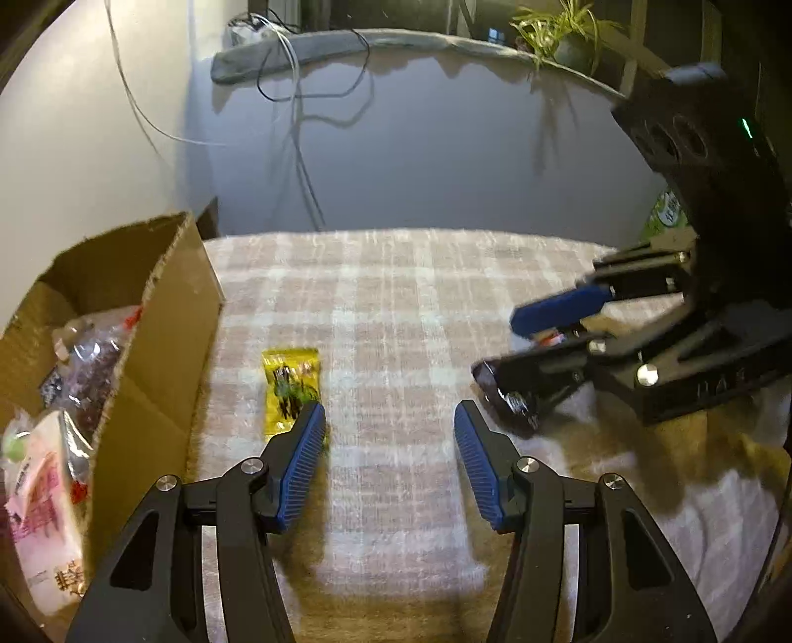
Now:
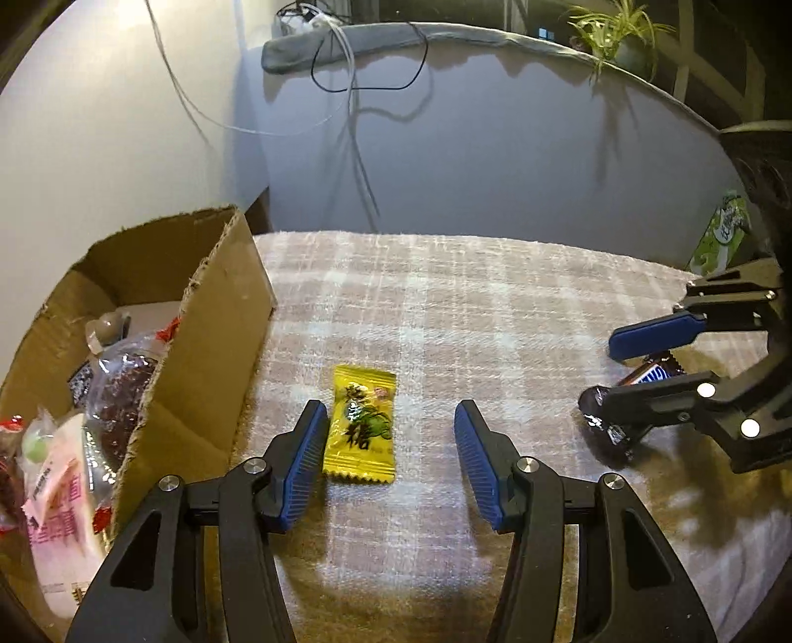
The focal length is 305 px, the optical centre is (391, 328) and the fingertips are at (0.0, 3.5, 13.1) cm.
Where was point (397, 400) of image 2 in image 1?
[332, 374]
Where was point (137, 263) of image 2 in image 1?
[98, 271]
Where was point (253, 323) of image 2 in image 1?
[205, 317]
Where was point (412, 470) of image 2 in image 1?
[349, 435]
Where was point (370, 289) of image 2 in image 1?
[307, 281]
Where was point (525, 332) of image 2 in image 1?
[450, 309]
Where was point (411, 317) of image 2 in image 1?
[343, 303]
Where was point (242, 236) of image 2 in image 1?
[193, 239]
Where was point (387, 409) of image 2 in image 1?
[312, 381]
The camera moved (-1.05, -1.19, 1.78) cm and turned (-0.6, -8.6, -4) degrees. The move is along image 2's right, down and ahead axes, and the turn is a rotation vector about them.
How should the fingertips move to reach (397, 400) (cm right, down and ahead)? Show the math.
Same point in image 1: (332, 374)
Lens distortion: small
Corrected for the turn = (332, 374) rotated by (0.6, 8.6, 4) degrees = (376, 367)
Shift in y = 367 − 400 = -33 px
Pixels from centre = 367 − 328 = 39 px
Depth = (focal length × move down − pixels from centre × move ahead) / shift = (305 × (-1.19) − 39 × 1.78) / (-33) = (-362.95 − 69.42) / (-33) = -432.37 / (-33) = 13.1 cm
Right of the camera = (x − centre x) × depth / focal length = (397 − 391) × 13.1 / 305 = 0.3 cm
Down from the camera = (y − centre y) × depth / focal length = (400 − 328) × 13.1 / 305 = 3.1 cm
From the fingertips = (right, down, depth) − fingertips = (0.3, 3.1, 13.1) − (0.0, 3.5, 13.1) = (0.3, -0.4, 0.0) cm
Would the fingertips close on that exact spot? yes
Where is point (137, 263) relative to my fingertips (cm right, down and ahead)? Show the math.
Same point in image 1: (98, 271)
Lens distortion: too large to triangulate
Depth by eye ≈ 15.2 cm
Right of the camera ≈ -17.5 cm
Down from the camera ≈ -4.4 cm
From the fingertips = (right, down, depth) − fingertips = (-17.5, -4.4, 15.2) − (0.0, 3.5, 13.1) = (-17.5, -7.9, 2.1) cm
Would the fingertips close on that exact spot? no
